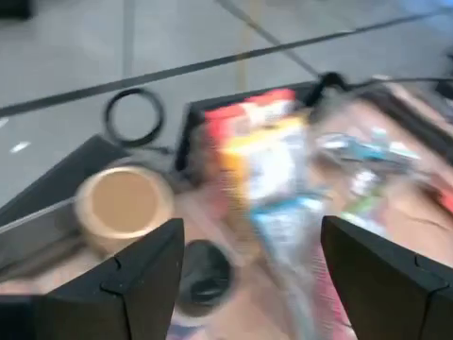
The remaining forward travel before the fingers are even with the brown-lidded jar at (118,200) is 0.09 m.
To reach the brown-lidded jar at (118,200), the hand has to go left.
